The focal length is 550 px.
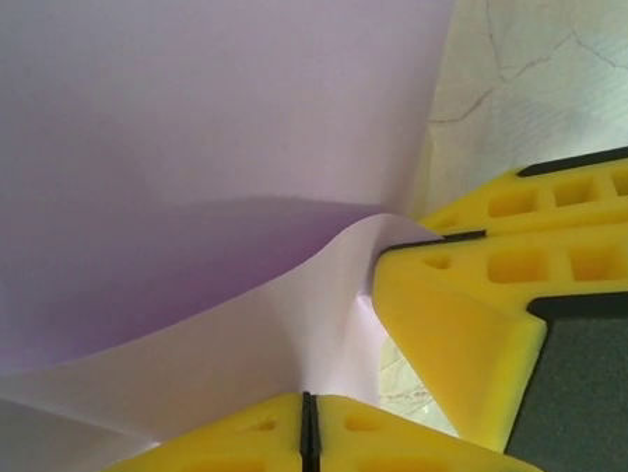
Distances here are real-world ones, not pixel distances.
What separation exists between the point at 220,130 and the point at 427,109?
0.168ft

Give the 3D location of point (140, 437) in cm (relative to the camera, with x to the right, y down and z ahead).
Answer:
(-2.7, 3.2, 8.7)

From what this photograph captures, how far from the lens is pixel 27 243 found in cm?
6.2

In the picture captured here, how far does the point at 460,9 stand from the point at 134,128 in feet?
0.228

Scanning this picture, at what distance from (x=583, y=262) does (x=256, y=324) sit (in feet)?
0.188

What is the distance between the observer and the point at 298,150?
3.47 inches

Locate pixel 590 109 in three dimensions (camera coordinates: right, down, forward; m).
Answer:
(0.091, -0.041, 0.179)

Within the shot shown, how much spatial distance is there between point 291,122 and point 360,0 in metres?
0.022

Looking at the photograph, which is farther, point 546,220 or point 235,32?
point 546,220

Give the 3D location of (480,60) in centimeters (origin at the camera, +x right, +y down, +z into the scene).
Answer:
(3.6, -3.8, 11.7)

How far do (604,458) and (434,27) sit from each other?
0.080 m

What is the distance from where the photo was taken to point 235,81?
0.242 feet

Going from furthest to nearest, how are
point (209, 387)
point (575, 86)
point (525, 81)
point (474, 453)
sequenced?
point (575, 86)
point (525, 81)
point (209, 387)
point (474, 453)

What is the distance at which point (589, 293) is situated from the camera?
0.084 meters

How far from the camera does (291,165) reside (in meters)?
0.089

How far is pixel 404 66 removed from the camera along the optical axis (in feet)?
0.324

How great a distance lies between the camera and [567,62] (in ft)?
0.492

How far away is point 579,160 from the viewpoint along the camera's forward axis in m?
0.121

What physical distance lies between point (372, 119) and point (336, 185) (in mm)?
14

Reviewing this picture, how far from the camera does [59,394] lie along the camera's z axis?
0.073 meters

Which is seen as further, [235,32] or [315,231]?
[315,231]

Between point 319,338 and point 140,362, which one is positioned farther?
point 319,338

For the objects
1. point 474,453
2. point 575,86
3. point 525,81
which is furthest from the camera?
point 575,86
